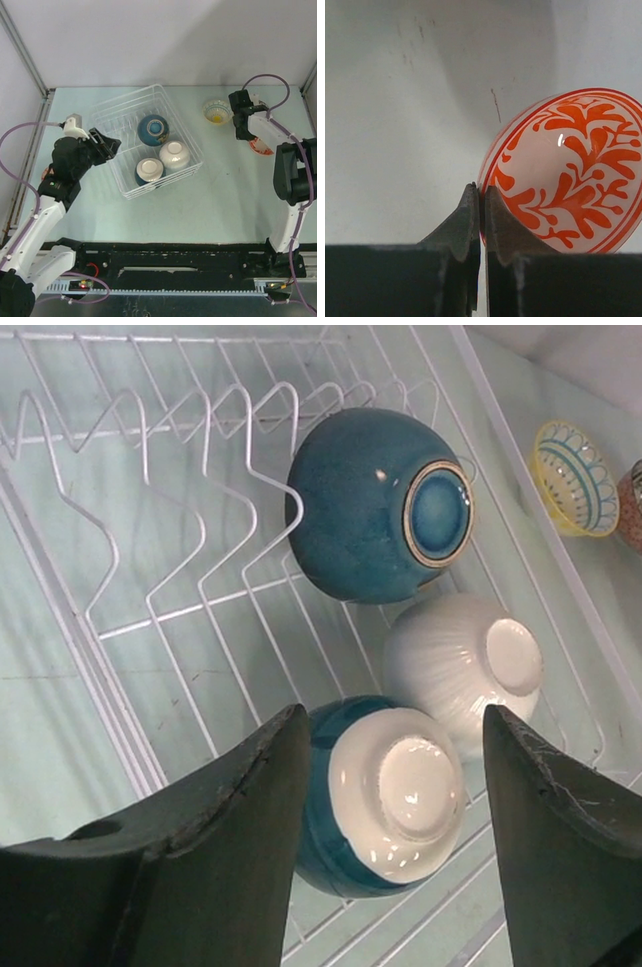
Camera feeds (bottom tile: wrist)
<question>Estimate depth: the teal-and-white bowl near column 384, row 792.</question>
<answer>around 11.2 inches</answer>
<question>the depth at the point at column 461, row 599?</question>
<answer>around 15.1 inches</answer>
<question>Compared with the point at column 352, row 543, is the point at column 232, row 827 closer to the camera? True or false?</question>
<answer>true</answer>
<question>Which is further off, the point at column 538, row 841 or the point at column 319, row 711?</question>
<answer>the point at column 319, row 711</answer>
